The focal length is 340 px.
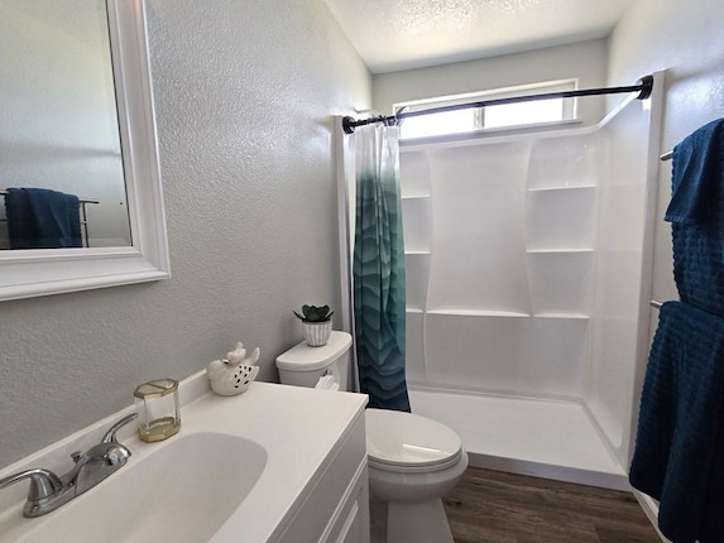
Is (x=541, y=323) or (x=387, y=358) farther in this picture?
(x=541, y=323)

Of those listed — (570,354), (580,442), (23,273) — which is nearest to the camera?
(23,273)

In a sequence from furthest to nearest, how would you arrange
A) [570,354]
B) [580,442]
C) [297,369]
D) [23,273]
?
[570,354] → [580,442] → [297,369] → [23,273]

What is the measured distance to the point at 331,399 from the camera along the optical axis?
94cm

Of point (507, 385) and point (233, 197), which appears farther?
point (507, 385)

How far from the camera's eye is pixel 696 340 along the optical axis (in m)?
0.93

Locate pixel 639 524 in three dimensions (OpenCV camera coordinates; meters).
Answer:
(1.21, 1.10, 1.43)

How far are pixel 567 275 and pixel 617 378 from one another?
0.73 meters

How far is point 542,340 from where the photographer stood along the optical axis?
7.73ft

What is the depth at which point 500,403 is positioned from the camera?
2375 millimetres

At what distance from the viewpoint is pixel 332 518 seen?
783 mm

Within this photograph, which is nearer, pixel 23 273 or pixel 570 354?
pixel 23 273

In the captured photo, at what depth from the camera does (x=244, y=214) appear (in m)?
1.19

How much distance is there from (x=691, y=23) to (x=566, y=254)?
1.33 meters

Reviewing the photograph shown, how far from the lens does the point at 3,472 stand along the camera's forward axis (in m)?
0.61

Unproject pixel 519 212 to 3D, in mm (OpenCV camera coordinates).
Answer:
(1109, -411, 2320)

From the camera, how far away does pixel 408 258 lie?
2590mm

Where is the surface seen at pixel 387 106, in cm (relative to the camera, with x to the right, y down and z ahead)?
(20, -125, 254)

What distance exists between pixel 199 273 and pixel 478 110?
2.24 m

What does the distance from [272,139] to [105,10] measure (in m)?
0.61

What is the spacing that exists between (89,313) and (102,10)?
26.5 inches

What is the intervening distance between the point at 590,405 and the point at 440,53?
2535 mm

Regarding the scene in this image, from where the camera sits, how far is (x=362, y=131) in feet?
6.24
